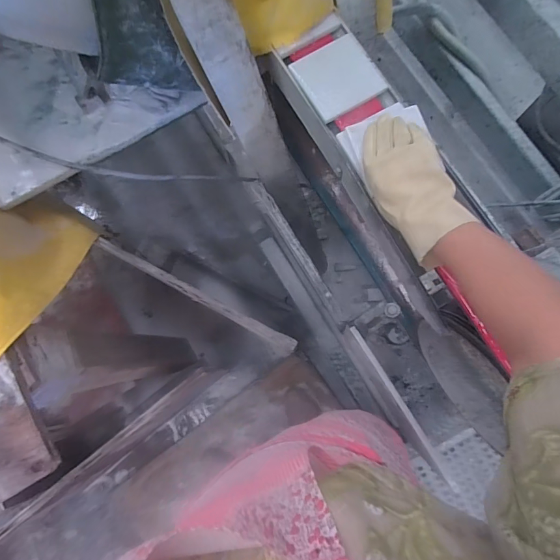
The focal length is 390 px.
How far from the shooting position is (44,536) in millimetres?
1160

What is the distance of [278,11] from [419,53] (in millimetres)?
964

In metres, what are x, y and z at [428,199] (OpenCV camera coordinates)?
(0.165, -0.089, 0.428)

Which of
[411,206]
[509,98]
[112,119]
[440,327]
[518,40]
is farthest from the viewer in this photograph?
[509,98]

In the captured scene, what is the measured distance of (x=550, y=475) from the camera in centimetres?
19.5

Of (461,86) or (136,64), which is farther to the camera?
(461,86)

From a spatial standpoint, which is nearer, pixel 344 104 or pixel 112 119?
pixel 344 104

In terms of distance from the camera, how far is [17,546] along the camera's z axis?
3.765 feet

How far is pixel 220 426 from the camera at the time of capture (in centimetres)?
120.6

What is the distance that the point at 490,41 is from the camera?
133.7 cm

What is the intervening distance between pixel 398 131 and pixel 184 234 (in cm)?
96.9

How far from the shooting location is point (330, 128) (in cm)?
53.3

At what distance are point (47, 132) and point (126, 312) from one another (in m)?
0.806

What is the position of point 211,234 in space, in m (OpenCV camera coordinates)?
(-0.226, -0.151, 1.269)

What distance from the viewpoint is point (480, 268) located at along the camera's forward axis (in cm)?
35.2

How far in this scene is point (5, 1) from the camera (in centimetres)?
35.8

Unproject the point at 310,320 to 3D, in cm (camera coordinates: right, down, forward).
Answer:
(8.2, 11.1, 105.1)

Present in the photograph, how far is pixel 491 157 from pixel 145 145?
1.140 metres

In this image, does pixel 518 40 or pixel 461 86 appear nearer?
pixel 518 40

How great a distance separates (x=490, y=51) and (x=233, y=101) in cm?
125.5

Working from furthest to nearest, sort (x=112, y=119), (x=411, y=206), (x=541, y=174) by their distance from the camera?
(x=541, y=174) > (x=112, y=119) > (x=411, y=206)

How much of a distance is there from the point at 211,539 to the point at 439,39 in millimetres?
1412

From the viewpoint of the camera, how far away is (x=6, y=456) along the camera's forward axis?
451 millimetres
